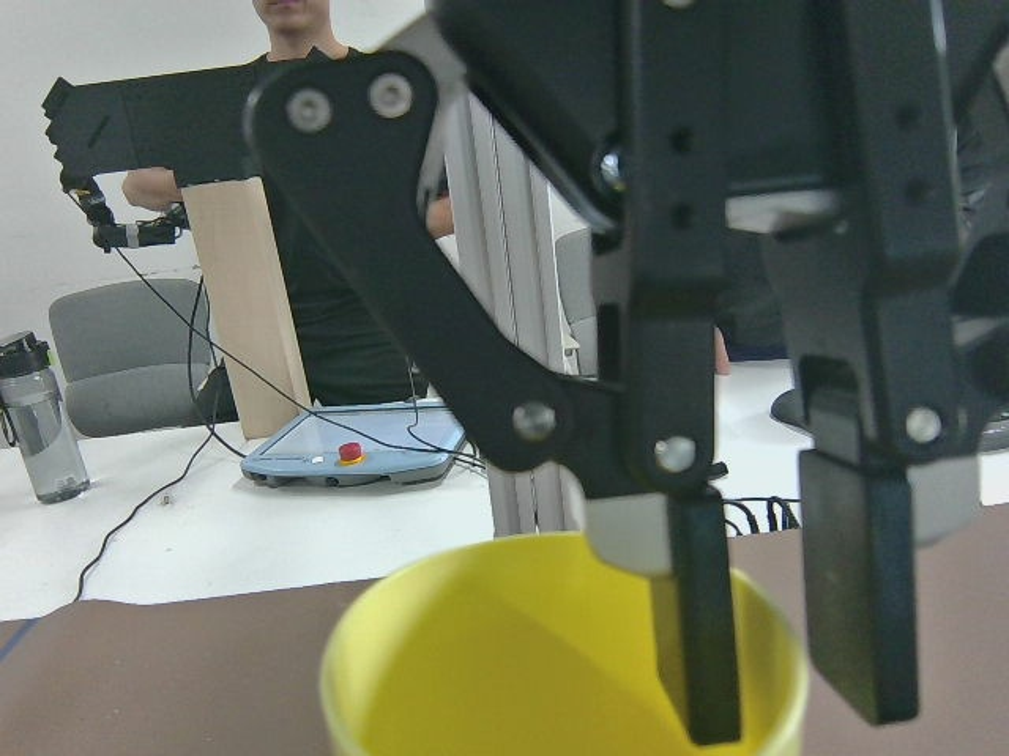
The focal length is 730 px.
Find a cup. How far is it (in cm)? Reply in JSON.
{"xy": [522, 662], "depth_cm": 16.2}
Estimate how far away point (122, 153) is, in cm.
103.2
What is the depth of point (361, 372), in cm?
146.1
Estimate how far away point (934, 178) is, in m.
0.102
